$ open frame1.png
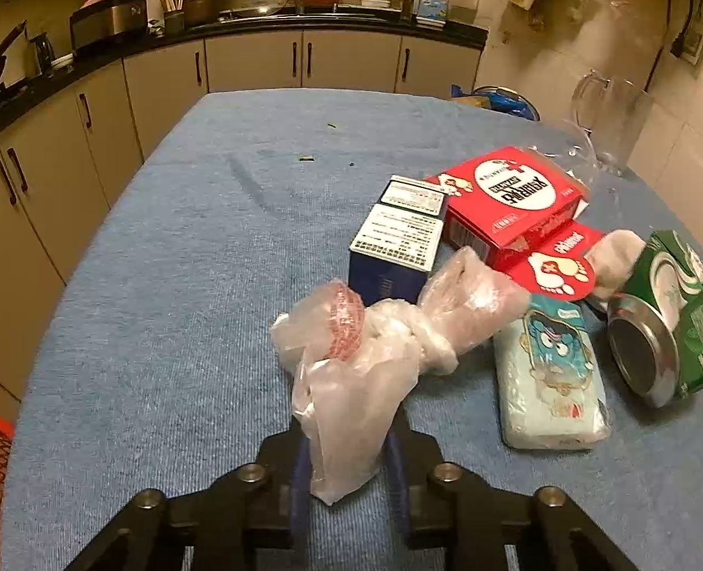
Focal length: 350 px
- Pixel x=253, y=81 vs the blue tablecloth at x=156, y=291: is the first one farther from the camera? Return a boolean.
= True
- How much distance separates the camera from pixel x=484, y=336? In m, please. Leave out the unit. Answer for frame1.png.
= 0.121
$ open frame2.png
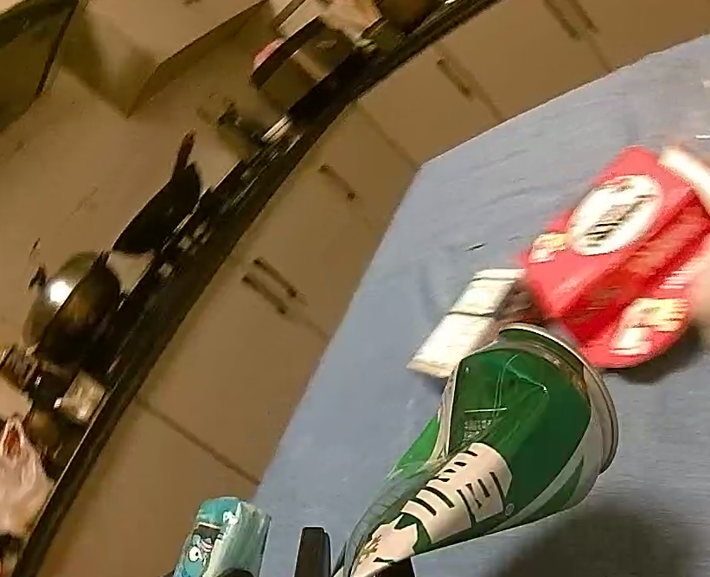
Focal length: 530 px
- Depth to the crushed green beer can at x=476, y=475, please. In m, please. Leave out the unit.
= 0.103
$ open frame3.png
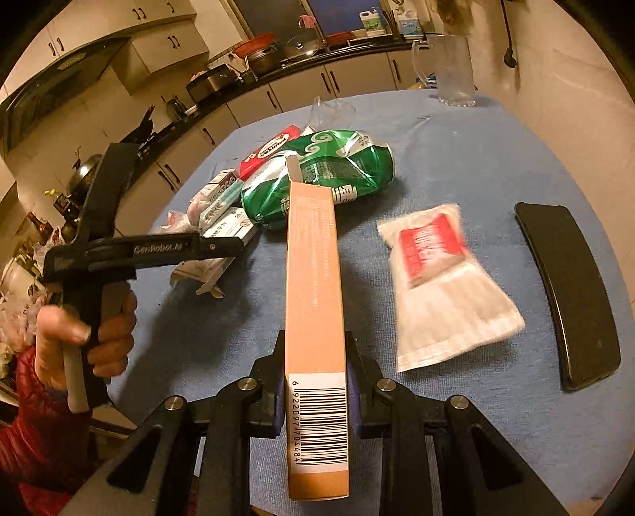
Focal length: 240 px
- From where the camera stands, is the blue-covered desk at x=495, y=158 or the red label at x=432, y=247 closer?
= red label
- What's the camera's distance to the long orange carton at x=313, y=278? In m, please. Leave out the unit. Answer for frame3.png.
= 0.110
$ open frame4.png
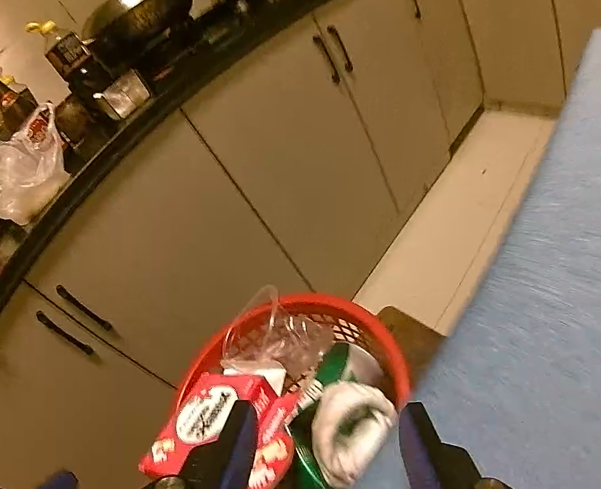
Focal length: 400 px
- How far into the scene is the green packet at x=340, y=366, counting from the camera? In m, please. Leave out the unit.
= 0.279
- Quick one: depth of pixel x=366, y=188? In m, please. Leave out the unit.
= 1.064
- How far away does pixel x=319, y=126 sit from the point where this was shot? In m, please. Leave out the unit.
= 0.892
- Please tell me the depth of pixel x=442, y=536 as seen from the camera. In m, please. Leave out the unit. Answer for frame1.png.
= 0.059
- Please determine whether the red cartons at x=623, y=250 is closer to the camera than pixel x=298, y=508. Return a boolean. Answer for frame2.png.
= True
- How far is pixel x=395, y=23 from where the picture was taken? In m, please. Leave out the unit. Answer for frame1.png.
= 1.041
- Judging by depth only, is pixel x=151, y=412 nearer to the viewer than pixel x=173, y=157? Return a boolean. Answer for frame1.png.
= True
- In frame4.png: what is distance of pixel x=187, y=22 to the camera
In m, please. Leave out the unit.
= 0.851
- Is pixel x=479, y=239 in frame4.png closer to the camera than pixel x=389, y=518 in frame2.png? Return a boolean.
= False
